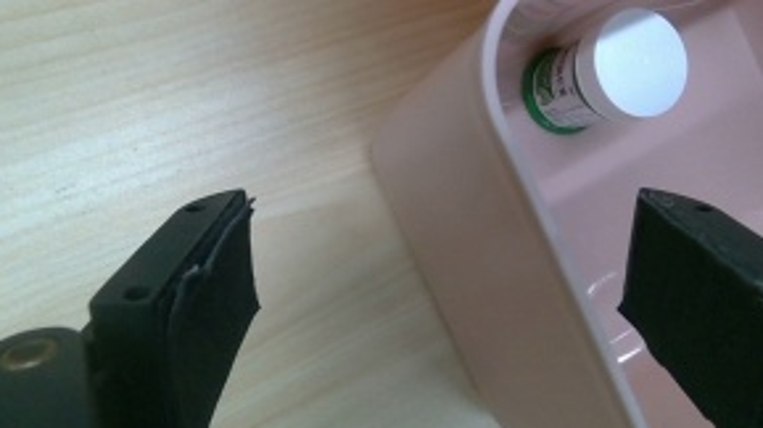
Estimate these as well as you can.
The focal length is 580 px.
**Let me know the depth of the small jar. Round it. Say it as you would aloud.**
Twenty centimetres.

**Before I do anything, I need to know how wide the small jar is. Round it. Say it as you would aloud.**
Three centimetres.

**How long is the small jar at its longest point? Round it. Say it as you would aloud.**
Six centimetres.

